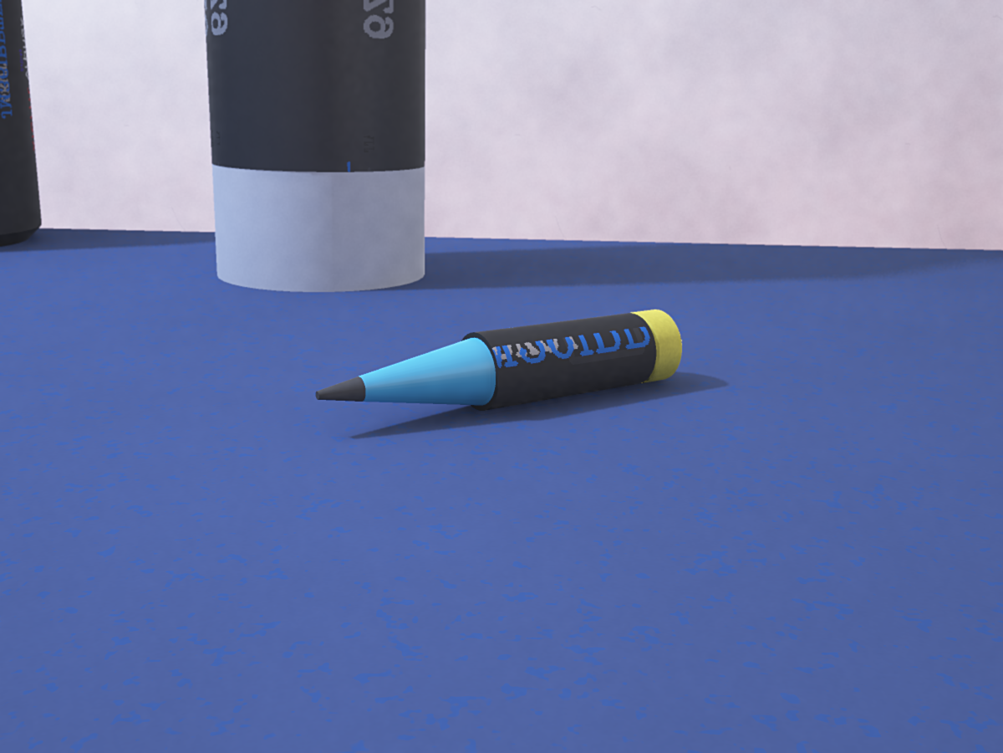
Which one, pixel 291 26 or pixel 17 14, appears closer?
pixel 291 26

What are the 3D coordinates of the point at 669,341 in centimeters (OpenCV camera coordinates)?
(4.0, -0.8, 24.8)

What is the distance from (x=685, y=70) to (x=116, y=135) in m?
0.359

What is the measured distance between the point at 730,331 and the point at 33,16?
20.80 inches

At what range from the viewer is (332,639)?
5.27 inches

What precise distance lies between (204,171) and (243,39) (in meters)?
0.347

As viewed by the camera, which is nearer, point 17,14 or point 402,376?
point 402,376

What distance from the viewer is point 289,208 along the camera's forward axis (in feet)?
1.152

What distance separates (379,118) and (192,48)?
1.162ft

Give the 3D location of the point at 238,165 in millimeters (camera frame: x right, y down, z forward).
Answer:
(-88, -71, 354)

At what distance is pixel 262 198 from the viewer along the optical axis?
13.88 inches

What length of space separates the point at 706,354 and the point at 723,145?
41.4 centimetres

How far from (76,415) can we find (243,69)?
164 mm

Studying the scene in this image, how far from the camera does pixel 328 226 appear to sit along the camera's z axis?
1.159 ft

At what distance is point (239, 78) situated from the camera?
34.6 cm

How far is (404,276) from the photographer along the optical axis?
0.375 meters

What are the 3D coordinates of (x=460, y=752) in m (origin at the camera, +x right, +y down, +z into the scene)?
(-0.004, 0.040, 0.112)

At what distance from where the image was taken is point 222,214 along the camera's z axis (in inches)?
14.43

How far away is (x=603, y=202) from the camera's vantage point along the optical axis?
0.676 meters

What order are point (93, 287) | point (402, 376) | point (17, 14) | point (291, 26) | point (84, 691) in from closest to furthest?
point (84, 691), point (402, 376), point (291, 26), point (93, 287), point (17, 14)

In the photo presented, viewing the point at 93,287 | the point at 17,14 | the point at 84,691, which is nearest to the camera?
the point at 84,691

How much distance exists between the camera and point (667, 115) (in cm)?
66.1

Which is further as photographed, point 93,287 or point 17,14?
point 17,14
